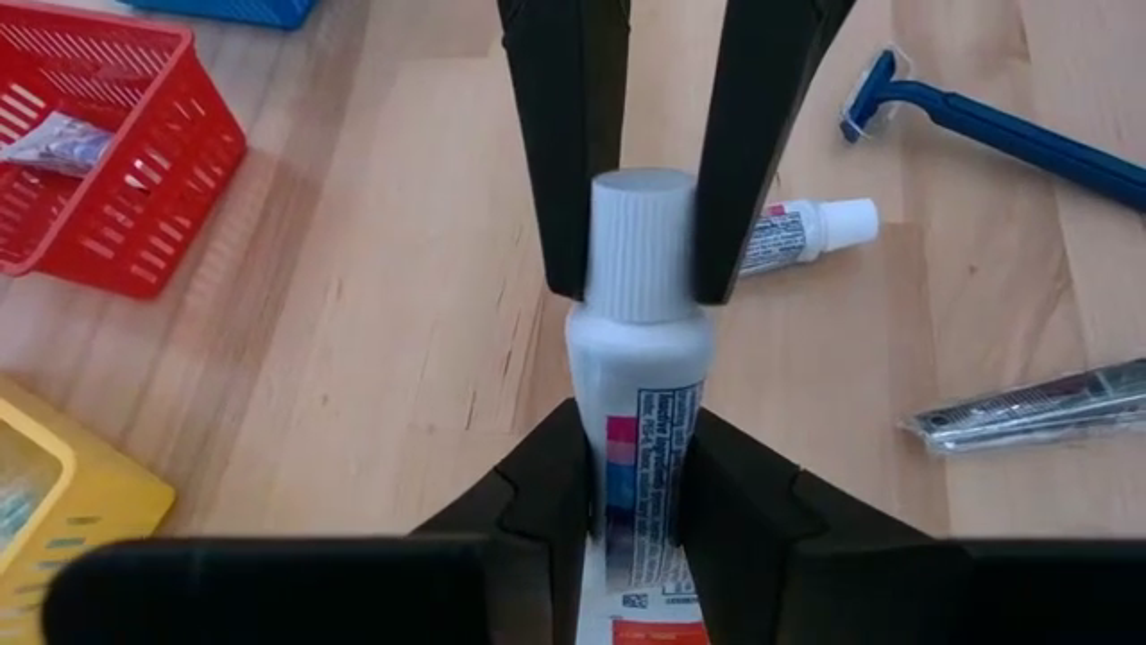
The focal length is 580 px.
<question>Tell me the distance from the viewpoint to the white toothpaste tube seen at (638, 330).
A) 4.2 cm
B) 27.8 cm
C) 14.8 cm
D) 7.9 cm</question>
<answer>D) 7.9 cm</answer>
<question>How wide does the hand have to open to take the ribbed cap seen at (638, 292)?</question>
<answer>1.3 cm</answer>
<question>If you stretched a string from the white toothpaste tube seen at (638, 330) straight to the ribbed cap seen at (638, 292), how long would it be?</question>
<answer>0.5 cm</answer>
